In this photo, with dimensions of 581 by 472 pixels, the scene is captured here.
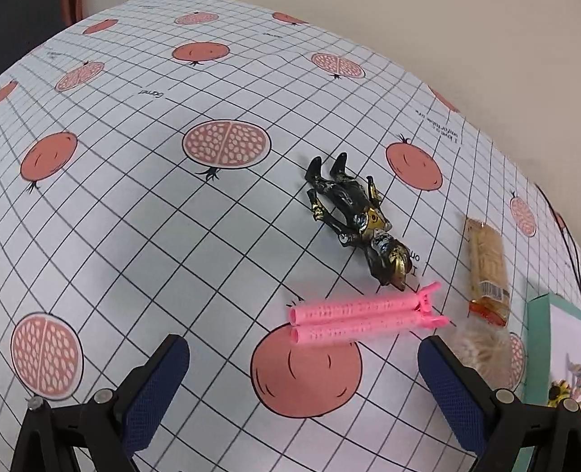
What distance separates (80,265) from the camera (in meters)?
0.147

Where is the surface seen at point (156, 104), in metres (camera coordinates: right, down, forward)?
(-0.129, -0.129, 0.223)

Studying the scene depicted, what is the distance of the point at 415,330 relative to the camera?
176 millimetres

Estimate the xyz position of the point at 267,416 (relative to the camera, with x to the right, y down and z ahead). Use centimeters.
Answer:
(-1.4, 10.3, 13.4)

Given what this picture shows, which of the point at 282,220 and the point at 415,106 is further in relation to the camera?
the point at 415,106

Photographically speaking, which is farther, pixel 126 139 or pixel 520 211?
pixel 520 211

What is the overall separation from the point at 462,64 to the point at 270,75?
31.3cm

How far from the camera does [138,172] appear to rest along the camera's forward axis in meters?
0.187

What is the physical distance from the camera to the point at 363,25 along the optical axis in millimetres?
363

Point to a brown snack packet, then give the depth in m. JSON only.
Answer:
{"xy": [488, 265], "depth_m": 0.185}

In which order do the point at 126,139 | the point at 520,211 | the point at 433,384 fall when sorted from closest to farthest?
the point at 433,384 < the point at 126,139 < the point at 520,211

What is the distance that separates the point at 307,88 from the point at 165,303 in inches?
9.94

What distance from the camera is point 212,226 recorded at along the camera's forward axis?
0.180 meters

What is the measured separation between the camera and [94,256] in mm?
152

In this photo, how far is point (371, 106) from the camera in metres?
0.283

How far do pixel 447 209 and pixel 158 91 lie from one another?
0.311 meters

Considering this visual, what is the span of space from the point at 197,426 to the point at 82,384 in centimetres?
7.8

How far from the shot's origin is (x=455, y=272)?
0.677 feet
